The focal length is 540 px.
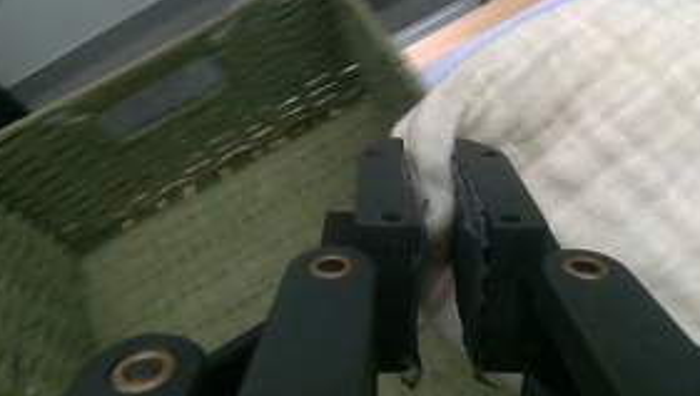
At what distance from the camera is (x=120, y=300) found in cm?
38.2

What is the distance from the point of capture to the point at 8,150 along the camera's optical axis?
336 mm

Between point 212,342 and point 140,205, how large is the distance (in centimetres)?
12.8

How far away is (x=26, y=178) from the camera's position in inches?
13.96

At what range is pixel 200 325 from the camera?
354 mm

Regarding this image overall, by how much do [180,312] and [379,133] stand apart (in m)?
0.182

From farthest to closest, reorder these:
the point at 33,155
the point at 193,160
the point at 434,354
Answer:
the point at 193,160 > the point at 33,155 > the point at 434,354

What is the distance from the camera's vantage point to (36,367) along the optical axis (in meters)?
0.308

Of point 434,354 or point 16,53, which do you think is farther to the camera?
point 16,53

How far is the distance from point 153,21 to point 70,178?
1.404 meters

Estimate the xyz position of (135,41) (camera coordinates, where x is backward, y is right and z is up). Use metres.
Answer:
(-1.631, -0.623, 0.460)

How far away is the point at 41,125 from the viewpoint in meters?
0.334

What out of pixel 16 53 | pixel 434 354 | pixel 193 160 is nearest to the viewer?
pixel 434 354

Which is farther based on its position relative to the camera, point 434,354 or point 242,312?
point 242,312

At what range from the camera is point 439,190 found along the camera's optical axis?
99 mm

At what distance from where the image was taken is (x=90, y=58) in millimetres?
1626

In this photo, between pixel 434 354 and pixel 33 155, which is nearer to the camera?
pixel 434 354

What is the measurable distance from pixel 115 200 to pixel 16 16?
141.2 cm

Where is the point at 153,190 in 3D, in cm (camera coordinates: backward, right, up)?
(-40.7, -14.3, 0.5)

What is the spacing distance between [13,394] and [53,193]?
138 mm

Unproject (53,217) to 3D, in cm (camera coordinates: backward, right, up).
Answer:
(-38.6, -20.2, -1.4)

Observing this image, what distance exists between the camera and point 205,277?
1.217ft

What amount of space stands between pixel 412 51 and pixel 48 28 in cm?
147.4
